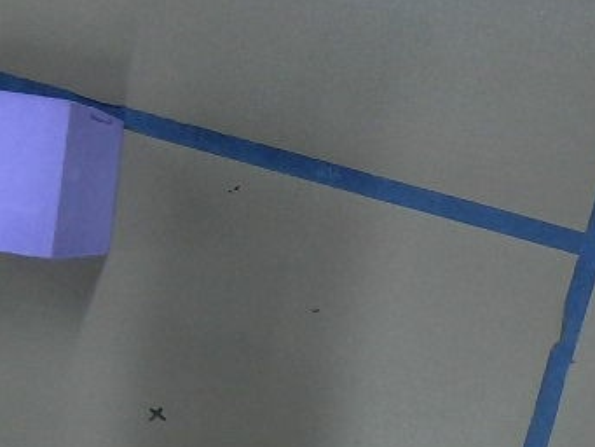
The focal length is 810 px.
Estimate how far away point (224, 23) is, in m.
0.355
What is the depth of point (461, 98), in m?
0.353
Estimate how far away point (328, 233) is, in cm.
35.6
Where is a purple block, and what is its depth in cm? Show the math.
Position in the image: (9, 170)
Opposite edges: (1, 249), (23, 94)
Apparent size = √((23 − 1)² + (249 − 94)²) = 157 px
Real size ≈ 5.8 cm
Depth = focal length × real size ÷ apparent size = 810 × 5.8 ÷ 157 = 29.9 cm
